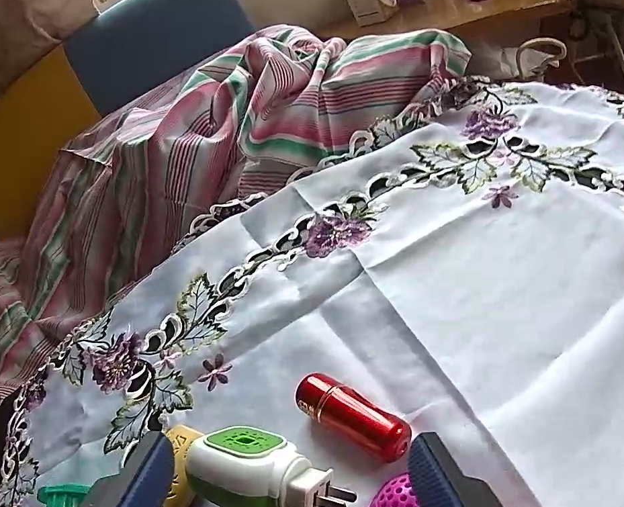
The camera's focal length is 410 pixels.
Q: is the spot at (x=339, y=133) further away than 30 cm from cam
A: Yes.
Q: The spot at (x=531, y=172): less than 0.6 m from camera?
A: Yes.
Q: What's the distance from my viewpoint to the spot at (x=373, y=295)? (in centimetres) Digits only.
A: 28.6
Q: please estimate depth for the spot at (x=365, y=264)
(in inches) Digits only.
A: 12.3
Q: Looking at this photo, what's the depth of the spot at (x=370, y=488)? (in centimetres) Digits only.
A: 18.8
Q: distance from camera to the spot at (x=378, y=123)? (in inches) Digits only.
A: 17.0
